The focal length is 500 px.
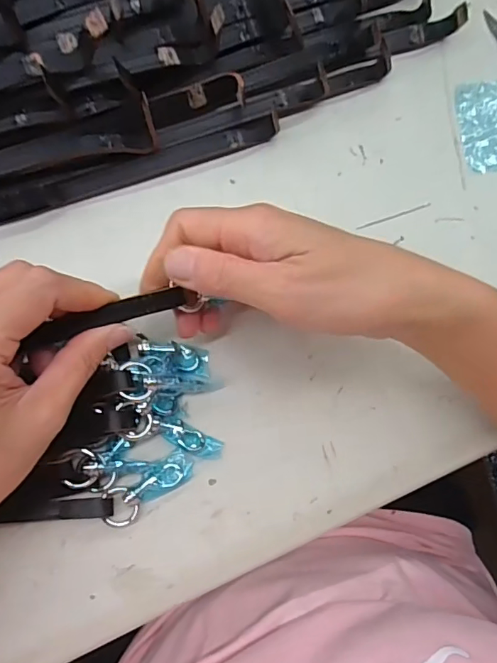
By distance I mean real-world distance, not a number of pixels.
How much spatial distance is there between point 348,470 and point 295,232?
5.98 inches

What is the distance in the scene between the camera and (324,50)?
337 millimetres

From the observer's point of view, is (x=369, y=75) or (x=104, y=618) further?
(x=369, y=75)

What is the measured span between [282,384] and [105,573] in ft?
0.50

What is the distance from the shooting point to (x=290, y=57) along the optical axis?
335mm

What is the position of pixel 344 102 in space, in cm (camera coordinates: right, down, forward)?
(6.3, -14.7, 34.6)

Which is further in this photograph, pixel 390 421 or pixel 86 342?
pixel 390 421

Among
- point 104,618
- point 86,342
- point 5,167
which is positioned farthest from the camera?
point 5,167

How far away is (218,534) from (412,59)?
0.34 meters

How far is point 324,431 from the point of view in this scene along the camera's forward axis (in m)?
0.30

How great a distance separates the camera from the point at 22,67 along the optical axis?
0.29 metres

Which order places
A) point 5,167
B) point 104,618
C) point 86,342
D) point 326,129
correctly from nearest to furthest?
1. point 86,342
2. point 104,618
3. point 5,167
4. point 326,129

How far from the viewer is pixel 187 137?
325 mm

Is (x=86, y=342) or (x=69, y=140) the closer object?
(x=86, y=342)

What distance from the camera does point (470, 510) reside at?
816mm

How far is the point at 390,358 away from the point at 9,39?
0.28 meters

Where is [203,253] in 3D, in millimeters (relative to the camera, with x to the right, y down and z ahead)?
(-21, -36, 245)

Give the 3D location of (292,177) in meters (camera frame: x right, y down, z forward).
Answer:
(0.029, -0.097, 0.333)

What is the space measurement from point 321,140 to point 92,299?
0.623ft

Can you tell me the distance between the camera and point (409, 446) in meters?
0.30

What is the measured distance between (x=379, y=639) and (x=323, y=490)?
88mm

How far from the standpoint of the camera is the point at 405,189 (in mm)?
340

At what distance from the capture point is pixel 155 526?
280 millimetres
